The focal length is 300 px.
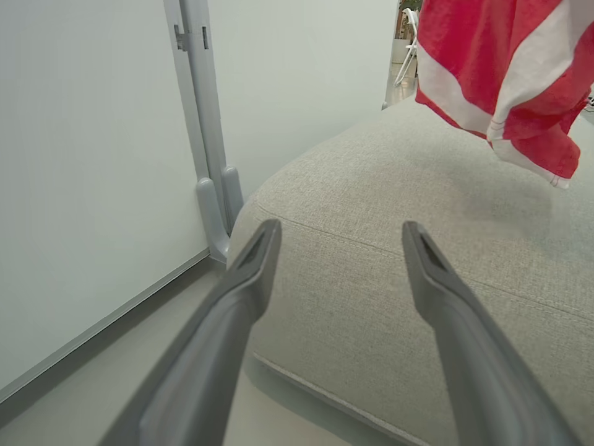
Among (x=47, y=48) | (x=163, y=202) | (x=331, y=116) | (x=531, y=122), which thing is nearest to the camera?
(x=531, y=122)

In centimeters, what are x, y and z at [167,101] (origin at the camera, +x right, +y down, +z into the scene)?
(-21.0, -19.8, 50.9)

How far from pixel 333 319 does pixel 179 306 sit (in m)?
0.45

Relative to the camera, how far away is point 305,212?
326mm

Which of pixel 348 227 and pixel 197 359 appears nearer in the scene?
pixel 197 359

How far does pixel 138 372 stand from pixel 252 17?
0.68m

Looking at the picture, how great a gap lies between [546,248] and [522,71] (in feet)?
0.49

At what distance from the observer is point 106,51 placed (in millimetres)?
413

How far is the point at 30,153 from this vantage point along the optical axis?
383mm

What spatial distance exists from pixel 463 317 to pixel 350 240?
0.23 meters

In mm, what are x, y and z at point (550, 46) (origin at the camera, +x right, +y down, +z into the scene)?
(179, -126, 184)

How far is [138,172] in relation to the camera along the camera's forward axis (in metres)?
0.51

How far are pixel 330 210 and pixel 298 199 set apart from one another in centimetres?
4.2

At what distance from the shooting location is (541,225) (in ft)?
0.84

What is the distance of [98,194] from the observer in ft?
1.53

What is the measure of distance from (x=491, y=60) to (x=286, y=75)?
567mm

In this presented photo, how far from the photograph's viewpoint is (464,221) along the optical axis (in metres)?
0.28

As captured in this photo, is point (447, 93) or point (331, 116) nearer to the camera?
point (447, 93)

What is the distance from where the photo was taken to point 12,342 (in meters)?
0.43

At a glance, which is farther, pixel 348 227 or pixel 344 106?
pixel 344 106

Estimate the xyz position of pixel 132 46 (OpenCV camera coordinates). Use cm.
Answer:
(-23.4, -25.0, 43.8)

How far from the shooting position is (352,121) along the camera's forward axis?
112.2cm

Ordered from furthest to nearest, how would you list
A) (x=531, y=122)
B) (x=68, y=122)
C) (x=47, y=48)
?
(x=68, y=122) > (x=47, y=48) > (x=531, y=122)
